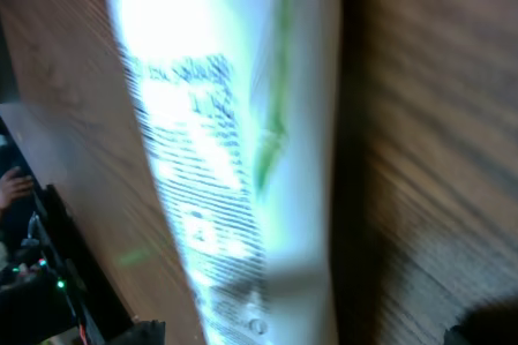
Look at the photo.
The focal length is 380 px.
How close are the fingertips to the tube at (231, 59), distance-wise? About 6.9 cm from the tube at (231, 59).
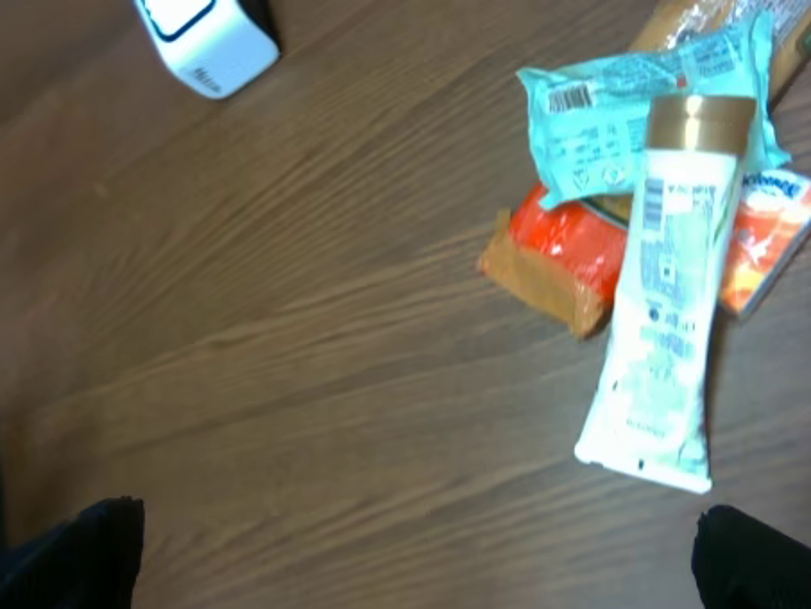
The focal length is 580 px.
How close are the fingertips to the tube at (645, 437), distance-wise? About 26.7 cm from the tube at (645, 437).
